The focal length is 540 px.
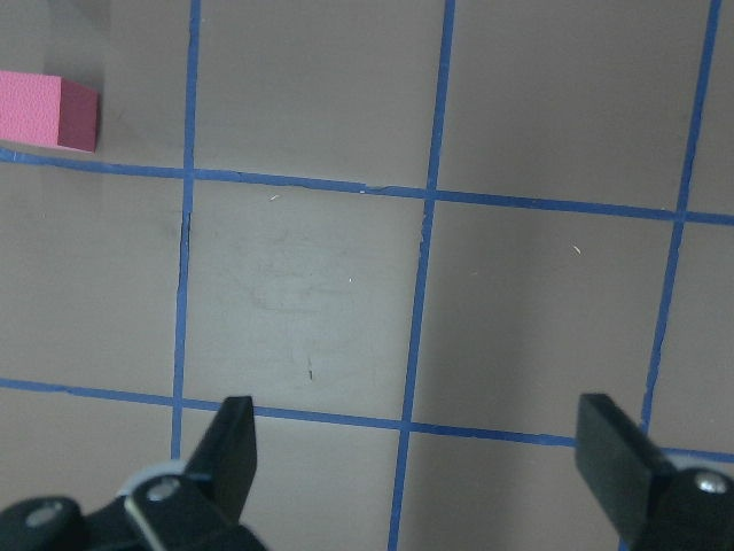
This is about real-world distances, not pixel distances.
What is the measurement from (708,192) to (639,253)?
0.276 ft

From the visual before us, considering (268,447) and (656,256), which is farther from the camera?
(268,447)

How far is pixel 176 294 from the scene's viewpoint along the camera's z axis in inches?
21.52

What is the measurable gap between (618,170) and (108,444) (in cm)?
59.2

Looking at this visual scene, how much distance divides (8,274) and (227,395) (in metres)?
0.26

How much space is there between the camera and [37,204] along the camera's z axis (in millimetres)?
540

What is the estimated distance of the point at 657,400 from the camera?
0.54 meters

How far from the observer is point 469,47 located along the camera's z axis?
1.644ft

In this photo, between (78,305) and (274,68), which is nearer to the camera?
(274,68)

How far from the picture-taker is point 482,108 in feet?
1.67

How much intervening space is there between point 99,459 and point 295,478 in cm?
21.3

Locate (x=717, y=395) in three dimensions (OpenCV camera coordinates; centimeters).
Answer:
(34.1, 12.2, 53.4)

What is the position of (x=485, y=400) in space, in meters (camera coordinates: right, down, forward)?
(0.111, 0.129, 0.546)

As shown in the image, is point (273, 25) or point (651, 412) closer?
point (273, 25)

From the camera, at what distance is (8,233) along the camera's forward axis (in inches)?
21.49

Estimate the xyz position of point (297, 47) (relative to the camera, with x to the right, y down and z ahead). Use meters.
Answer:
(-0.075, -0.214, 0.508)

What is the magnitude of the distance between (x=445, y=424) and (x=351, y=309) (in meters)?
0.15

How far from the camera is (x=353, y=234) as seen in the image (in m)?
0.53

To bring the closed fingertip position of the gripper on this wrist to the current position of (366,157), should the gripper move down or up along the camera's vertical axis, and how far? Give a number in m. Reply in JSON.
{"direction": "up", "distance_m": 0.151}

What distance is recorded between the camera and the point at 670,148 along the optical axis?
0.50 meters

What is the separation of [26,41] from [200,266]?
0.897ft

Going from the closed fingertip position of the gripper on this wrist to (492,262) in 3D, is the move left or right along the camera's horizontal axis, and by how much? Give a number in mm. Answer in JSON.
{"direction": "right", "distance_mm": 102}

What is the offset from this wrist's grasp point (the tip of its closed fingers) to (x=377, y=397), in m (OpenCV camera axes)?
(-0.010, 0.089, 0.392)

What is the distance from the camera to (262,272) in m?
0.54

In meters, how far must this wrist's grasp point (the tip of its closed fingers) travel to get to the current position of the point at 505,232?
0.39
